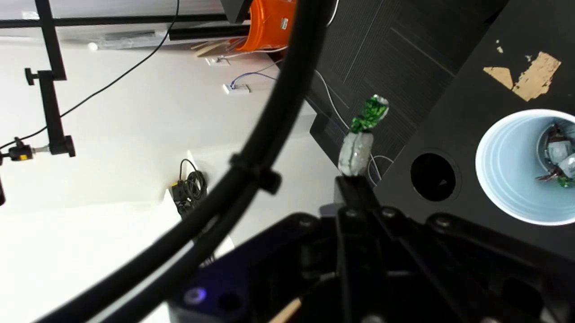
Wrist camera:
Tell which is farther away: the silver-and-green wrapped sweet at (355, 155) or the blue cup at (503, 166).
the blue cup
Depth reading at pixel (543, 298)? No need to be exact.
94 mm
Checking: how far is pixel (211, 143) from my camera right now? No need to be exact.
1413 mm
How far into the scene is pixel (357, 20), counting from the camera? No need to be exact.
1532 mm
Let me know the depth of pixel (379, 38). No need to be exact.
1449 mm
